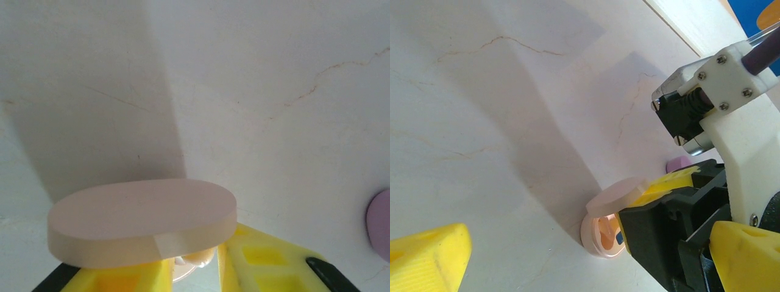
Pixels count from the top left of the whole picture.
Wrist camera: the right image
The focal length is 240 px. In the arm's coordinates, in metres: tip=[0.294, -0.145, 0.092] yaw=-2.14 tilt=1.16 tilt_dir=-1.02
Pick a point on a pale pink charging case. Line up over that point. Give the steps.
Pale pink charging case: at (600, 236)
Where the gripper would land: (497, 251)
Error right in the picture: about 0.071 m
Error up in the picture: about 0.015 m
Picture right, in the arm's axes = (cos(yaw), sin(yaw)) = (cos(-2.14), sin(-2.14)) = (-0.539, -0.842)
Picture up, in the arm's axes = (-sin(yaw), cos(yaw)) = (0.842, -0.539)
Move = error right * picture right + error up * picture up = 0.071 * (-0.539, -0.842) + 0.015 * (0.842, -0.539) = (-0.026, -0.068) m
New position = tip + move = (0.294, -0.145) + (-0.026, -0.068) = (0.268, -0.213) m
Length of the move = sqrt((-0.026)^2 + (-0.068)^2) = 0.073 m
Lined up already (within 0.02 m)? 0.073 >= 0.02, so no
